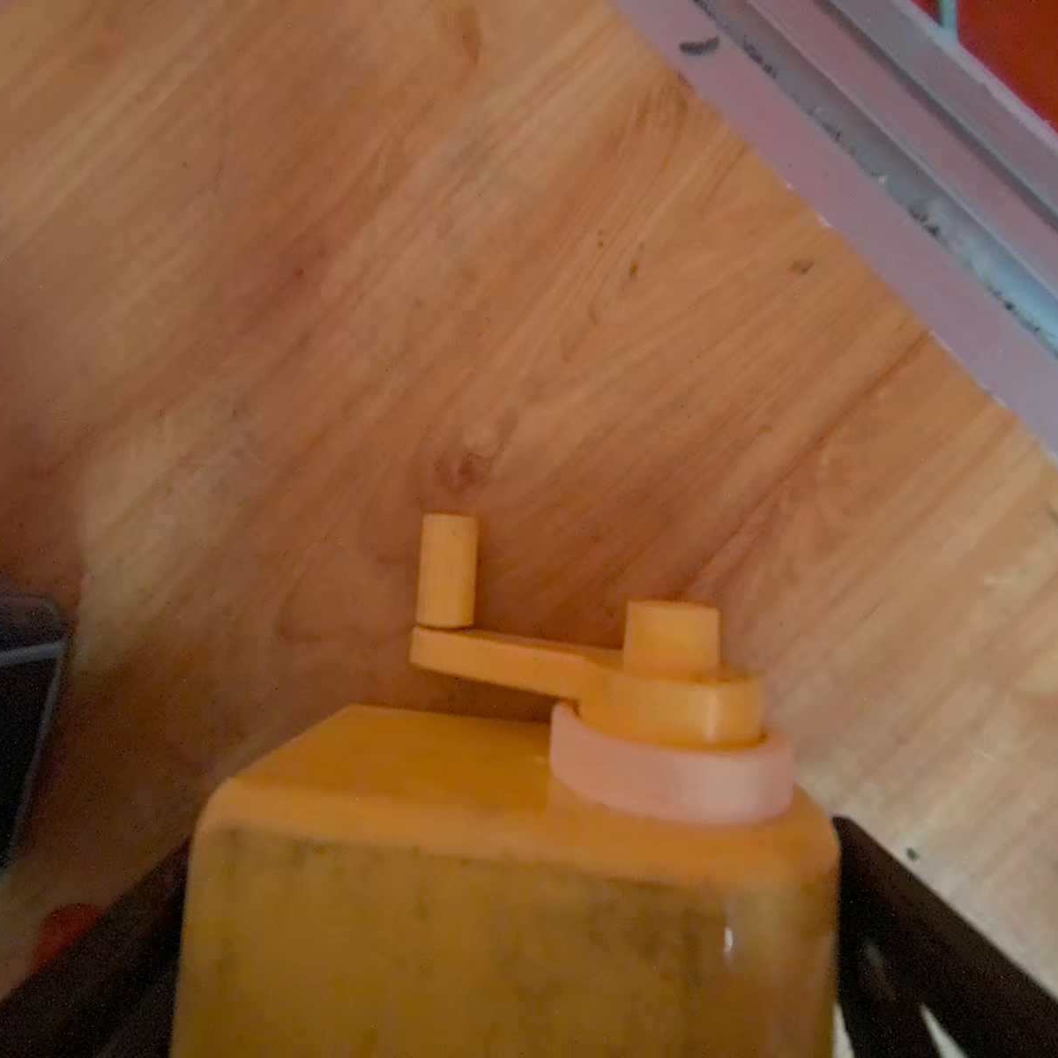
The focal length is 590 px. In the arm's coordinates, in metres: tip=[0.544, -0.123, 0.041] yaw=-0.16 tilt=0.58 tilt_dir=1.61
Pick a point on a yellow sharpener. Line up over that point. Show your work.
Yellow sharpener: pixel (505, 915)
Where the gripper would land: (534, 857)
Gap right in the image ≈ 0.001 m
Gap up in the image ≈ 0.006 m (measured parallel to the ground, though from here the point appears below the landing spot)
Image right, in the arm's axes = (cos(yaw), sin(yaw)) = (cos(-0.16), sin(-0.16)) = (0.987, -0.159)
Image up, in the arm's axes = (-sin(yaw), cos(yaw)) = (0.159, 0.987)
Move = gap right × image right + gap up × image up = 0.001 × (0.987, -0.159) + 0.006 × (0.159, 0.987) = (0.002, 0.006) m
Goal = tip + move = (0.544, -0.123) + (0.002, 0.006) = (0.546, -0.117) m
Length of the move = √(0.002² + 0.006²) = 0.006 m
Lined up already (within 0.02 m)? 0.006 < 0.02, so yes
